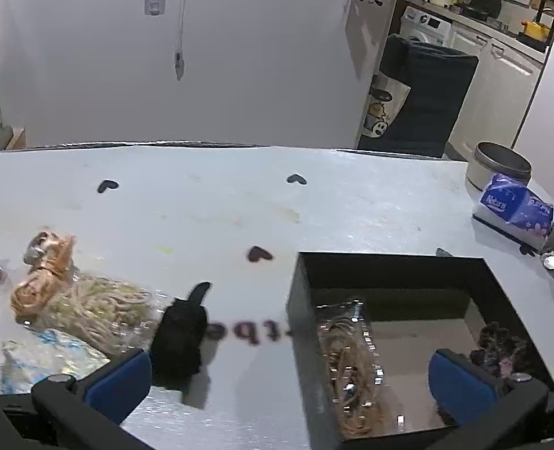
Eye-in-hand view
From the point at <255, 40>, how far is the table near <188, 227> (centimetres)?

Roughly 82cm in a straight line.

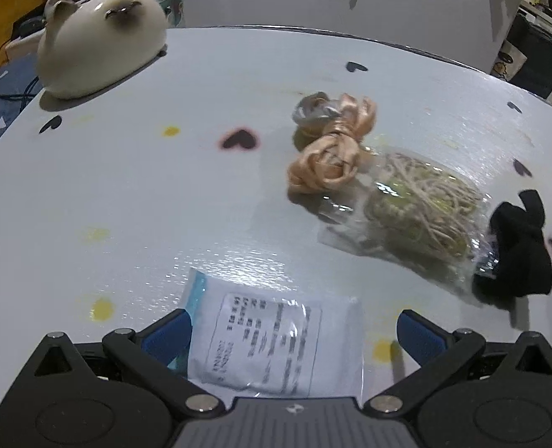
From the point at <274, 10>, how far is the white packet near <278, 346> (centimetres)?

Roughly 105cm in a straight line.

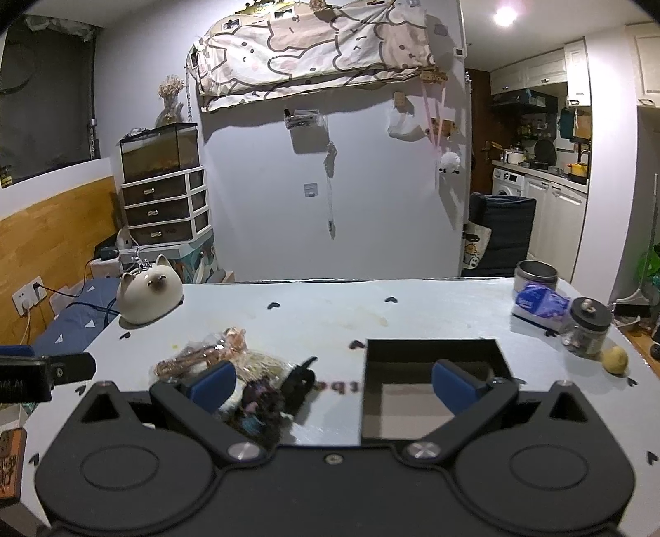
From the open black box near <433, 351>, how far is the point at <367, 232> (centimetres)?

Roughly 94cm in a straight line.

